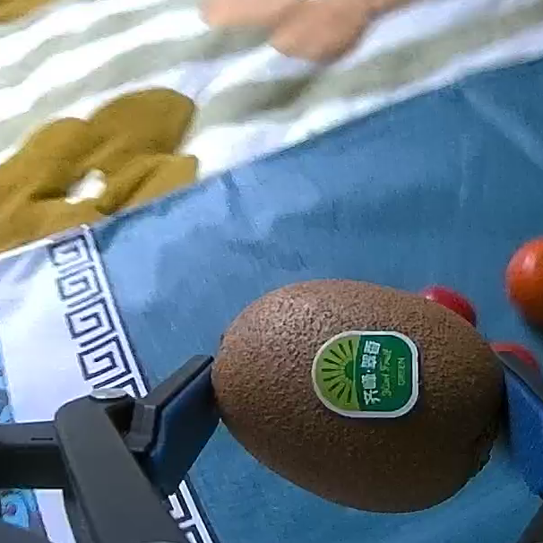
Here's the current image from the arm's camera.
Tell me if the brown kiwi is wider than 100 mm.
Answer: No.
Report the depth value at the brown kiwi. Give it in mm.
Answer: 117 mm.
